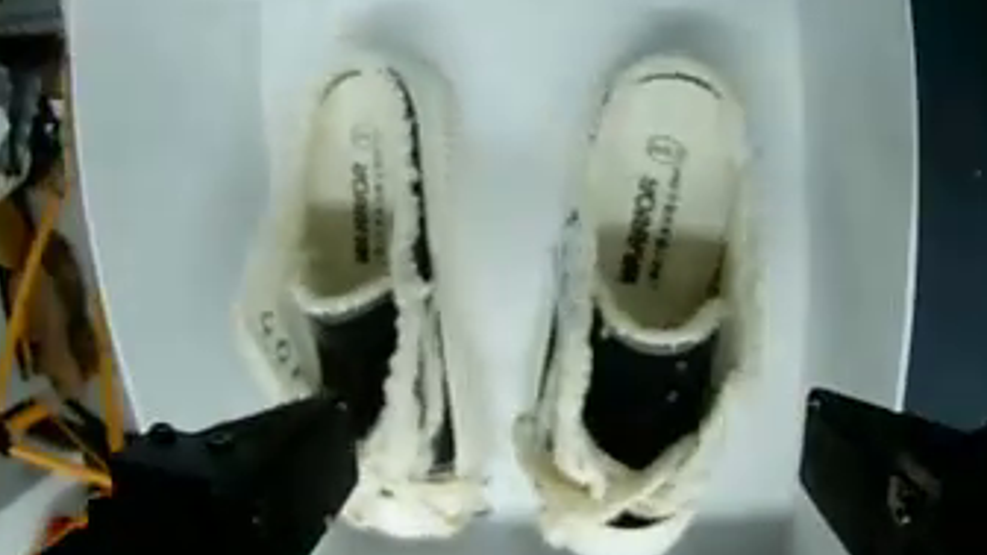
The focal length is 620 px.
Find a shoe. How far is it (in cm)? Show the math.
Position in the image: (647, 374)
Edges: (558, 291), (749, 338)
Span in the image = sqrt((749 - 558)^2 + (338 - 291)^2) = 197 px
Actual span ≈ 7.7 cm
Depth = focal length * actual span / span in the image = 620 * 7.7 / 197 = 24.2 cm
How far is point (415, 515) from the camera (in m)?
0.285
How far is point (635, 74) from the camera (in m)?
0.266
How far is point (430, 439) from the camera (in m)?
0.275
